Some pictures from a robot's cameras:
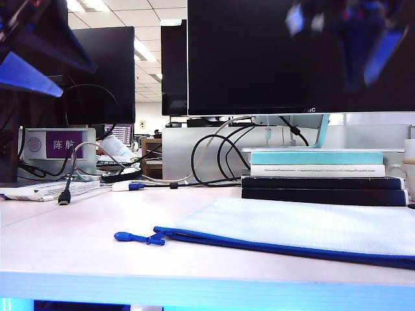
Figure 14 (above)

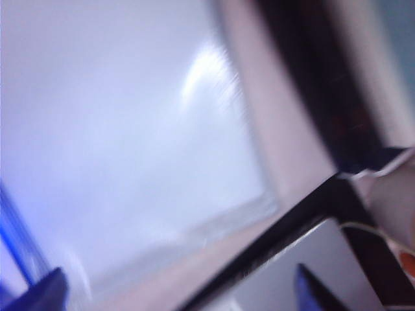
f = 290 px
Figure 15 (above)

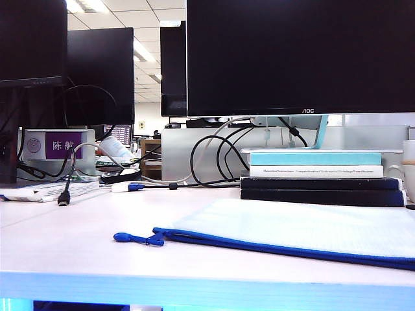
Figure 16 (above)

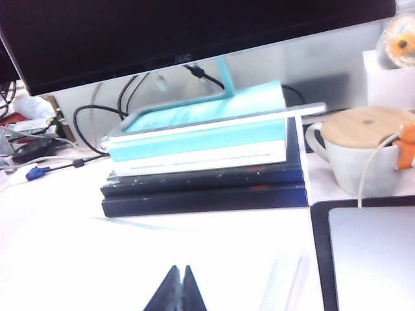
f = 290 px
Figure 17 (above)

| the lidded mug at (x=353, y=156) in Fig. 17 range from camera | 32.0 cm. |
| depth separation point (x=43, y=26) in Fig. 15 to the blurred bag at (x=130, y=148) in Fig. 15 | 4.3 cm. |
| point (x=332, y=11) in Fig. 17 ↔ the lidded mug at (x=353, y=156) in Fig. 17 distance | 17.6 cm. |
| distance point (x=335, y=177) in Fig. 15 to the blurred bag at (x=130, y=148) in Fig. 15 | 22.5 cm. |
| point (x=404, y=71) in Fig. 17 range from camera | 35.4 cm. |
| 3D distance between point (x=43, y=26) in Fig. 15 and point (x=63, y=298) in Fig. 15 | 21.8 cm. |
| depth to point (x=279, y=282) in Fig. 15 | 31.3 cm. |
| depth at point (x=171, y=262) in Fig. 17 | 32.8 cm. |
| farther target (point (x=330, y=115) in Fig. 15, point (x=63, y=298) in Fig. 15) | Point (x=330, y=115) in Fig. 15. |
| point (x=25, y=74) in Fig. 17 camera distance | 45.9 cm. |
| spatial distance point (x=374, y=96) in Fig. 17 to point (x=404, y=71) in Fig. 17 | 4.3 cm. |
